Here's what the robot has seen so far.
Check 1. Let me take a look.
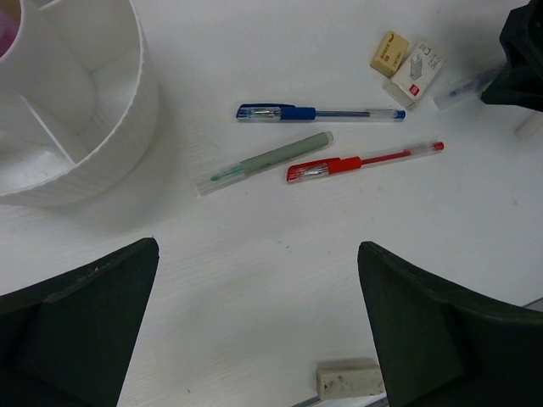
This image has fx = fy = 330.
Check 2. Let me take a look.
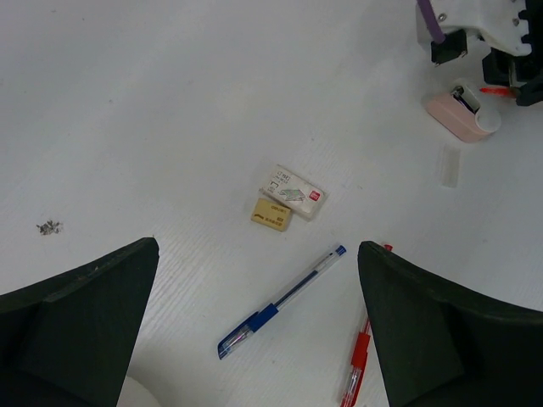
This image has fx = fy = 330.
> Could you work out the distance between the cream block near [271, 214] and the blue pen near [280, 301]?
79 mm
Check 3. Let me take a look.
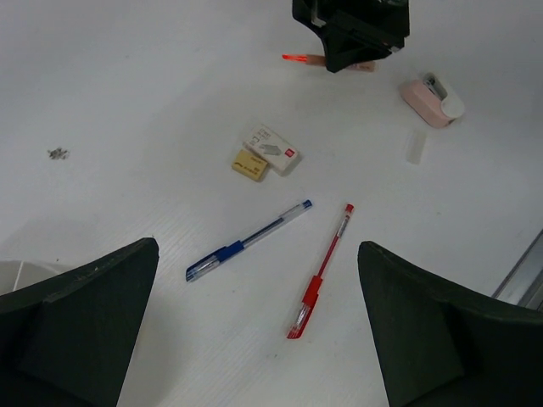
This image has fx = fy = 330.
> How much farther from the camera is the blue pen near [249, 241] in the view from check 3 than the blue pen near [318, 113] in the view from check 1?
62 mm
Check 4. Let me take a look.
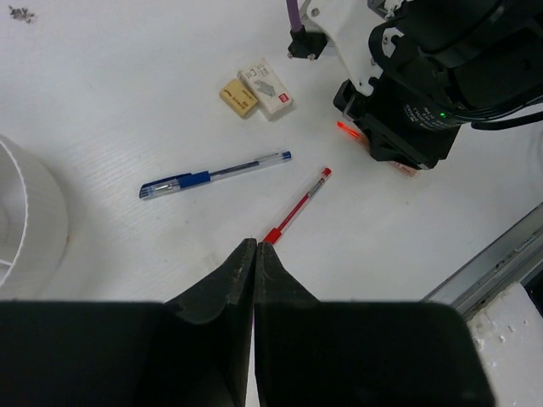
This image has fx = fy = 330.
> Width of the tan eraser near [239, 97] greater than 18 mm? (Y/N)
Y
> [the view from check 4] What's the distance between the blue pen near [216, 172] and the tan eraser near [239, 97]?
78 mm
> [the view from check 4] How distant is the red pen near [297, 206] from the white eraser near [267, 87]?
120 mm
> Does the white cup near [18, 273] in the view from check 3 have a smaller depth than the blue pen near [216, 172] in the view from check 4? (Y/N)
Y
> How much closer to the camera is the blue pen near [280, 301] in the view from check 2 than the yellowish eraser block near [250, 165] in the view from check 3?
51 mm
